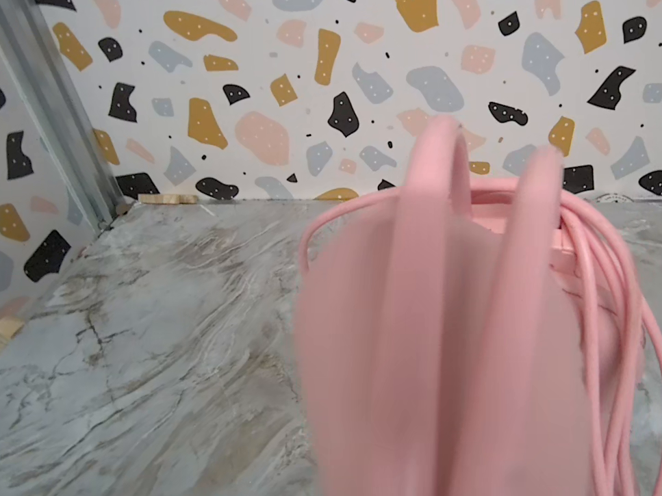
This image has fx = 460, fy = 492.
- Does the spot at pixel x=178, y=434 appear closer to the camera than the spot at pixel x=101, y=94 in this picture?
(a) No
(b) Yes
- (b)
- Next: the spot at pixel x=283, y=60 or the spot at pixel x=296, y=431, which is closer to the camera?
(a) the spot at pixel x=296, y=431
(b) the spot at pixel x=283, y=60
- (a)
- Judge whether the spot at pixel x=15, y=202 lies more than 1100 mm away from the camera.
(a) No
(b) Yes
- (a)
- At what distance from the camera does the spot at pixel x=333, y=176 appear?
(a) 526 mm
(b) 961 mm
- (a)
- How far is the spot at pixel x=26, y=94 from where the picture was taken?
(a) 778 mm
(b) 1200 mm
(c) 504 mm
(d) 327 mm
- (c)
